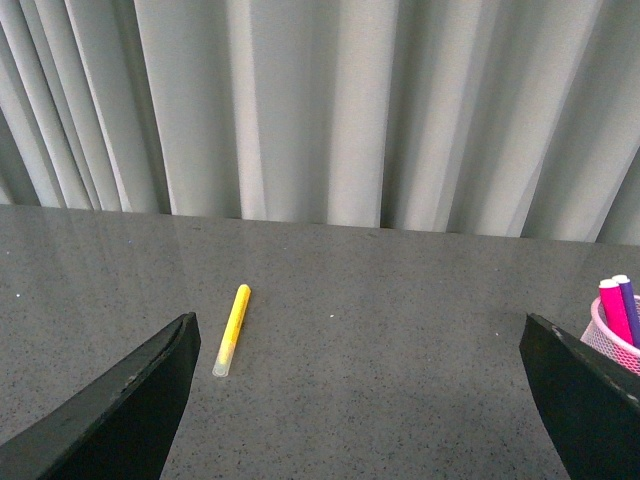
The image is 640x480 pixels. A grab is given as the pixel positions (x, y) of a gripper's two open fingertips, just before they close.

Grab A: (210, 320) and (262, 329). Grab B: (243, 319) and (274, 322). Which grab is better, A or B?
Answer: A

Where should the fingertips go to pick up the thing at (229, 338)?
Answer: [[220, 323], [251, 326]]

